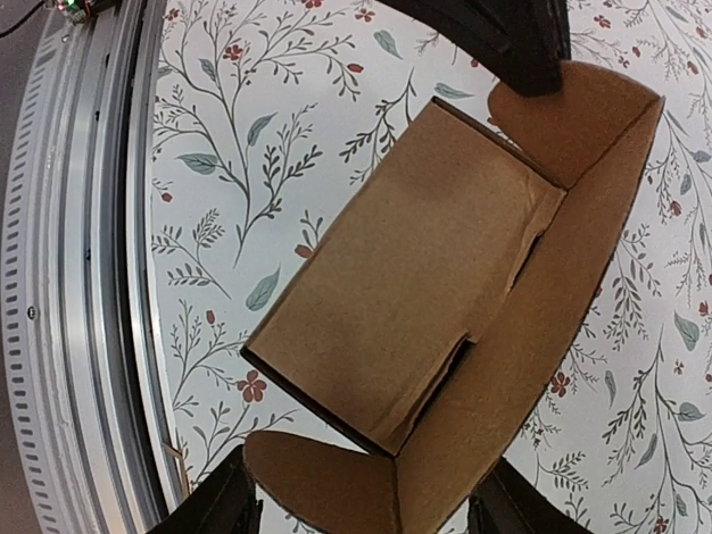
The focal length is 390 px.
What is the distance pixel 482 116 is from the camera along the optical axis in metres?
0.233

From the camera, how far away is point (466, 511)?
0.196m

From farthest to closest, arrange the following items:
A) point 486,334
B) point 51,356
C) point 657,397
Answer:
point 51,356 > point 657,397 > point 486,334

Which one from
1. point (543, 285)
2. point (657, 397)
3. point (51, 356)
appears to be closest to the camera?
point (543, 285)

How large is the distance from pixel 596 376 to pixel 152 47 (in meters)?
0.419

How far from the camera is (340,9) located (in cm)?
25.4

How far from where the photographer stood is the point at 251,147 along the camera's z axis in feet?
0.783

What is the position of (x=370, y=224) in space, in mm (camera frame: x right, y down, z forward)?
(4, -13, 120)

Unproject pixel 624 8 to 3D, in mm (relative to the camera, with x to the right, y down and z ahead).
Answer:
(252, -241, 245)

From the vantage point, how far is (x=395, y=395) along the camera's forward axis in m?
0.112

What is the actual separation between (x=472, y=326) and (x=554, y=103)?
70mm

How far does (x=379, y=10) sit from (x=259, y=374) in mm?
271

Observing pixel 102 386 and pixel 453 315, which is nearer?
pixel 453 315

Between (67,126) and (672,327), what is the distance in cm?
49.8

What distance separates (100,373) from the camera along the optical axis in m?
0.224

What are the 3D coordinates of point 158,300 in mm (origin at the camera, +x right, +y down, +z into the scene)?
(-127, 22, 227)

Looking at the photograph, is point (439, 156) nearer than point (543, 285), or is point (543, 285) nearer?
point (543, 285)

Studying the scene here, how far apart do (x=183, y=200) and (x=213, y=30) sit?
5.86 inches

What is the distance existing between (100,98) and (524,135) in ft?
1.064

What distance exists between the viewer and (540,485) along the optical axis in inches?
7.72

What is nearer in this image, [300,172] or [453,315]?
[453,315]

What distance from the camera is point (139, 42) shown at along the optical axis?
10.76 inches

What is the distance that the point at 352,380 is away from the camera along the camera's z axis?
0.113 metres
